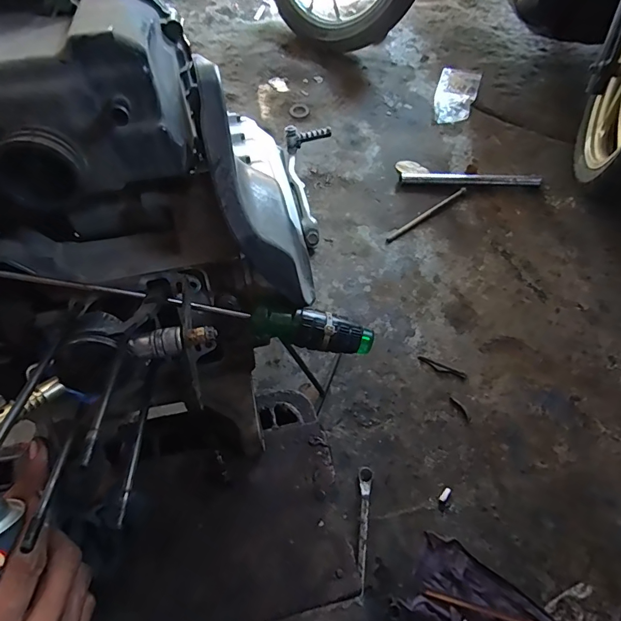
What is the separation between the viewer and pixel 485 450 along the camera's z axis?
0.697 meters

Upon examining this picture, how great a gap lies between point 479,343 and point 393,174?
1.552ft

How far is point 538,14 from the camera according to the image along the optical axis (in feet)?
3.228

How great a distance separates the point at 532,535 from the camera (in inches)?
24.33

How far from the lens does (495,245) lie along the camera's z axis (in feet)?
3.008

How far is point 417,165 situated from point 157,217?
2.722 ft

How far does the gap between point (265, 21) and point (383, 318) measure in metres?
1.156

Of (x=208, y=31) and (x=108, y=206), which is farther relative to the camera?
(x=208, y=31)

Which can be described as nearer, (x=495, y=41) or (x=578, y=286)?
(x=578, y=286)

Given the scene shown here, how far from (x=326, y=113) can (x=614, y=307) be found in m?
0.835

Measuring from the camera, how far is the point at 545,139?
105.3 cm

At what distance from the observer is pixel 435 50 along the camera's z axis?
4.146 ft

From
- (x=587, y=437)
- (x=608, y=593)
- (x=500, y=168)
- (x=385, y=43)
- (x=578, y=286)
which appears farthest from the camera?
(x=385, y=43)

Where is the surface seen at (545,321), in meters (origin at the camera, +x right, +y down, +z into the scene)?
(0.469, 0.023, 0.824)

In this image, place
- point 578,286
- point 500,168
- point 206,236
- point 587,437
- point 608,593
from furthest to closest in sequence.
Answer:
point 500,168, point 578,286, point 587,437, point 608,593, point 206,236

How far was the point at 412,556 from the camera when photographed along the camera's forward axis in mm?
609

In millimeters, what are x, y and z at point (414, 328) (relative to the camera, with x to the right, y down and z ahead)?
(205, 36, 812)

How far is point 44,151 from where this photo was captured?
27.0 centimetres

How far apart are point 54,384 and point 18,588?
0.123 m

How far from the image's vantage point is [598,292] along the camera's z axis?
851mm

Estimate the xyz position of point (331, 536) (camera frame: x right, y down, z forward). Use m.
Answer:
(0.019, 0.202, 0.369)

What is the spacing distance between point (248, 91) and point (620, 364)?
44.21 inches

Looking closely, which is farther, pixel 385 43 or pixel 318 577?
pixel 385 43
